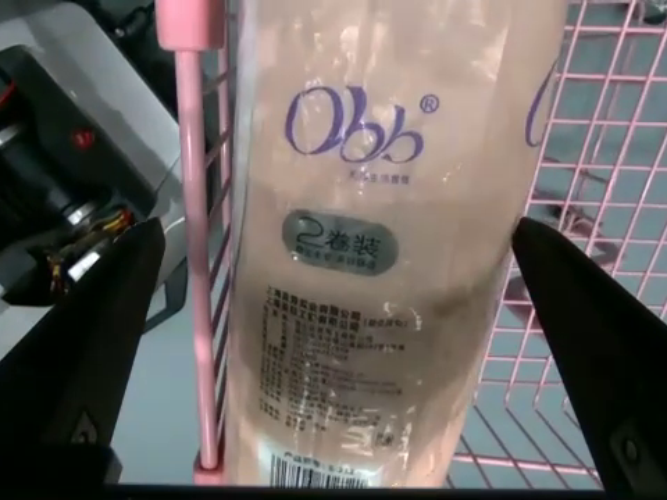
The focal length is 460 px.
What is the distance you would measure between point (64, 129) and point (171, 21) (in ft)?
1.969

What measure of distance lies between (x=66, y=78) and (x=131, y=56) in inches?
3.49

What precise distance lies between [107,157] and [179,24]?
1.905ft

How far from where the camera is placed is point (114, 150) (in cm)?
61.2

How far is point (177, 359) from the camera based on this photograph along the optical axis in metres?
0.863

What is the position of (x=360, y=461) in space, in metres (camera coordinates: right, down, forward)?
(0.008, 0.061, 0.131)

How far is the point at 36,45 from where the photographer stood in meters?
0.546

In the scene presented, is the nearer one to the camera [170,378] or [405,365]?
[405,365]

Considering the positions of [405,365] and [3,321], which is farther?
[3,321]

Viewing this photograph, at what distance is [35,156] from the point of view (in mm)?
631

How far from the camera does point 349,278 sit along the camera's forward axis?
0.110 meters

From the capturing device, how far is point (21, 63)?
55.8 centimetres

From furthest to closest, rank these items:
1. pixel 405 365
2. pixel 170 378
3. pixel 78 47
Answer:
1. pixel 170 378
2. pixel 78 47
3. pixel 405 365

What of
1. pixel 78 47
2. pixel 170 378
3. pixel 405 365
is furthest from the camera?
pixel 170 378

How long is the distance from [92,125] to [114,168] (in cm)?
6.4

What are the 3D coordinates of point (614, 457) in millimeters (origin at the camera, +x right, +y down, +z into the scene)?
(51, 38, 86)

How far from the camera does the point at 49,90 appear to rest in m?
0.576

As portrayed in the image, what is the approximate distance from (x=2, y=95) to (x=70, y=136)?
0.103m

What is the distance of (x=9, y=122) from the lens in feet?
1.996

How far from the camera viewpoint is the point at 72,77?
566mm

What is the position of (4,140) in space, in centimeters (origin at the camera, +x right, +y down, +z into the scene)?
(-47.1, -15.6, 61.7)
